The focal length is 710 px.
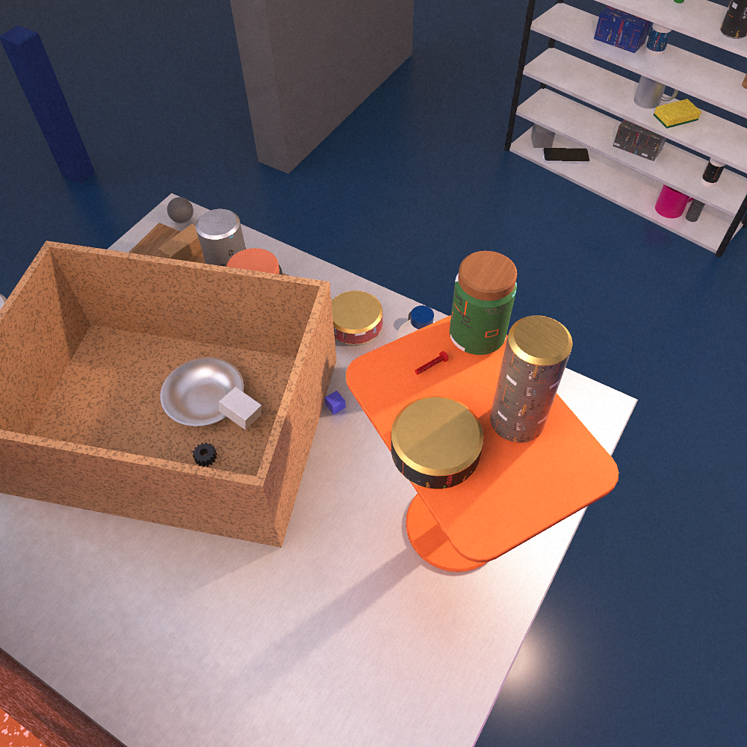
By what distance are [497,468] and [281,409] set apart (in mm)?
268

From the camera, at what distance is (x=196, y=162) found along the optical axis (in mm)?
2386

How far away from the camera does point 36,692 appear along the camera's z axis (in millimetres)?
670

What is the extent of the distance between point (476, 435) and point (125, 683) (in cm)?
50.0

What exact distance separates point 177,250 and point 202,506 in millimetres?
498

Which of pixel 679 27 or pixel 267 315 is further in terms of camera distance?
pixel 679 27

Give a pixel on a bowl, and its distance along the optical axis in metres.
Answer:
[199,391], 1.025 metres

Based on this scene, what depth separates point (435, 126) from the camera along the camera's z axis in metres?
2.484

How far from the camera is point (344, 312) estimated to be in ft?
3.516

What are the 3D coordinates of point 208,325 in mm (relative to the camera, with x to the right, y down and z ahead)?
(-242, -71, 1042)

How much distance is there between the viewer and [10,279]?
208.4 cm

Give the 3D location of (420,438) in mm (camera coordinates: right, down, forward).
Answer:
(43, 59, 649)

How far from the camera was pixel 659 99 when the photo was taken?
202.9 cm

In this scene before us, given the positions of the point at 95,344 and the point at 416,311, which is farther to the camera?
the point at 95,344

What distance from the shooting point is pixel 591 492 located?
2.144 feet

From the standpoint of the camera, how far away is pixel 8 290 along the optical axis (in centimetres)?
206.0

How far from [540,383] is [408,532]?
1.202ft
